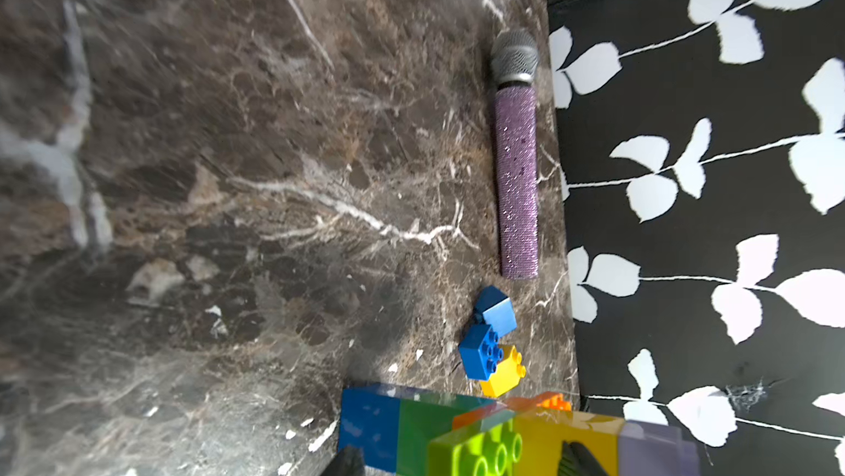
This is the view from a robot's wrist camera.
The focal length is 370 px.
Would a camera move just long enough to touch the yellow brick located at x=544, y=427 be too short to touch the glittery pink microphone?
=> Yes.
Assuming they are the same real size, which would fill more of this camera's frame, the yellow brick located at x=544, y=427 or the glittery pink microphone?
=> The yellow brick.
